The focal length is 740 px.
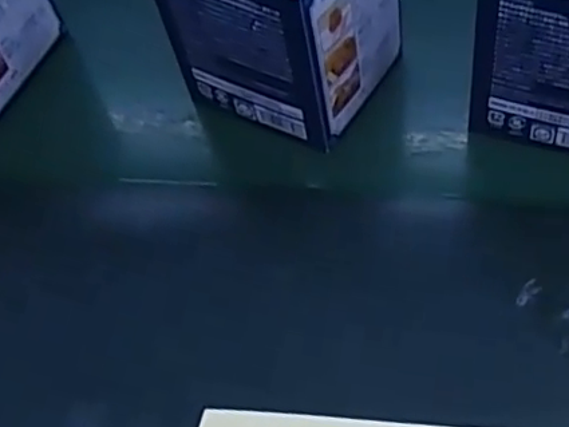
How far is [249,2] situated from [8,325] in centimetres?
27.2

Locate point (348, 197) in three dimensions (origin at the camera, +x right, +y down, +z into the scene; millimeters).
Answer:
(38, -10, 435)

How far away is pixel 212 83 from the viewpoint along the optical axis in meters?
0.375

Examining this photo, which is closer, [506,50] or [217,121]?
[506,50]

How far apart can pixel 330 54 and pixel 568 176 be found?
13.0 centimetres

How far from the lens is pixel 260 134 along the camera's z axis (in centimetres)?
41.6

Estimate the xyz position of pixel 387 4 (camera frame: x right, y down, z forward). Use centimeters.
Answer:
(5.0, -10.1, 35.7)

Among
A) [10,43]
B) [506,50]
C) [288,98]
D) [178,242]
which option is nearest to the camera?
[506,50]

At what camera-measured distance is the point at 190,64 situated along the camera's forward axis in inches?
14.69

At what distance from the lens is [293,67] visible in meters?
0.328

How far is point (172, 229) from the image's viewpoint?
0.505 metres

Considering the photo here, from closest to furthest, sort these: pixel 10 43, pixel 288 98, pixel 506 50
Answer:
pixel 506 50, pixel 288 98, pixel 10 43

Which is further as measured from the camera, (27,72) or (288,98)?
(27,72)

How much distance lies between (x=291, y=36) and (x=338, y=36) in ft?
0.077

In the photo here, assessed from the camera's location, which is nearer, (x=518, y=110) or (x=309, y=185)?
(x=518, y=110)

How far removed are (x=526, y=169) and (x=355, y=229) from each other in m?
0.116

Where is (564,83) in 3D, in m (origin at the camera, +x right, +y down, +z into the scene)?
(0.121, -0.057, 0.306)

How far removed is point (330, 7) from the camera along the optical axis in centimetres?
31.2

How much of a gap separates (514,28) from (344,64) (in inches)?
3.19

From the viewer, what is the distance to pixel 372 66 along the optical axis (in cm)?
36.7

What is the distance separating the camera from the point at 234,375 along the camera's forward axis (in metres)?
0.492

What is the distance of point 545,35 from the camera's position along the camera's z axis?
0.293m

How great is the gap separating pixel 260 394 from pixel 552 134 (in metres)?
0.262
